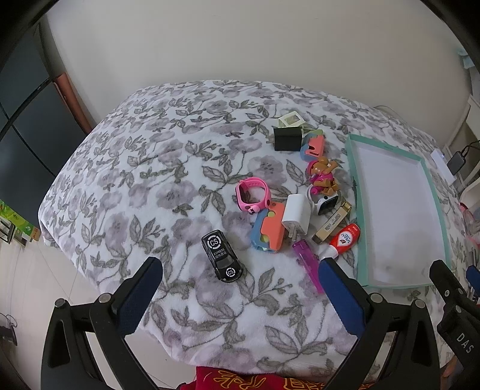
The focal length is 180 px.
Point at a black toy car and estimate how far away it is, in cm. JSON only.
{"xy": [224, 260], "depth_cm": 22.4}
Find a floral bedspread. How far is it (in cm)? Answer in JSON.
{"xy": [152, 179], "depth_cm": 33.4}
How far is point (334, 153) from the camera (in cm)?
32.7
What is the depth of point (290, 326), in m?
0.192
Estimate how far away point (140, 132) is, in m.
0.430
